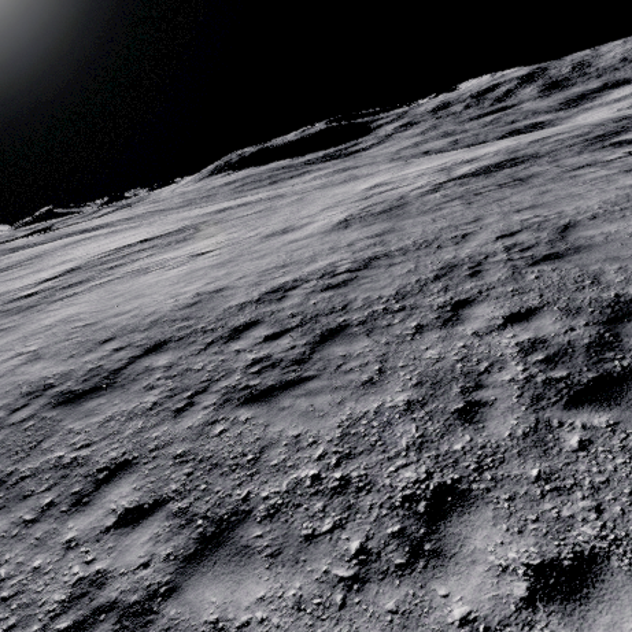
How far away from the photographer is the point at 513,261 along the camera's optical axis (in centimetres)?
865

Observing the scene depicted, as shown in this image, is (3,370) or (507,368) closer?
(507,368)

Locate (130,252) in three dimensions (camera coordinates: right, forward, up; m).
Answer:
(-11.13, 25.60, 3.78)

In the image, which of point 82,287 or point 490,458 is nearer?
point 490,458

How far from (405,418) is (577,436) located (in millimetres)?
1696

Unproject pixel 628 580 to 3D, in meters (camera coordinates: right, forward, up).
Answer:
(2.14, 3.16, -1.82)

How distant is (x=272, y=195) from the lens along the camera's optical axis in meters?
38.3

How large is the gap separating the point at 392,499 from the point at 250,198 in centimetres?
4121

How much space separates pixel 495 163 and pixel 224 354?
60.9 ft

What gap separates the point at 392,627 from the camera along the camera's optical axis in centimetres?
320

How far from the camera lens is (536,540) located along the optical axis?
140 inches

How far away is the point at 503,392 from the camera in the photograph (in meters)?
5.24

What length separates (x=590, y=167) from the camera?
1473cm

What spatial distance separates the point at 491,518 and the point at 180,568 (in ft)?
9.36

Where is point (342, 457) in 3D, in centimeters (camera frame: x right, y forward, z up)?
(28, 490, -157)

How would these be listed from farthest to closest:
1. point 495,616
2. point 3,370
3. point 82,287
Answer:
1. point 82,287
2. point 3,370
3. point 495,616

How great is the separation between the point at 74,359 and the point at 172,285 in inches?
193

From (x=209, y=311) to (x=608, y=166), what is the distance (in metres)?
13.0

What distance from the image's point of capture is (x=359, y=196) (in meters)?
22.9

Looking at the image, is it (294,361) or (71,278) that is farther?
(71,278)

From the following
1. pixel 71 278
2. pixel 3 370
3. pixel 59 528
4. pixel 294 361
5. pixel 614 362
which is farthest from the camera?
pixel 71 278

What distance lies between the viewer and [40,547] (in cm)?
471

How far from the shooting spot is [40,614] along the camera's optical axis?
3937 millimetres
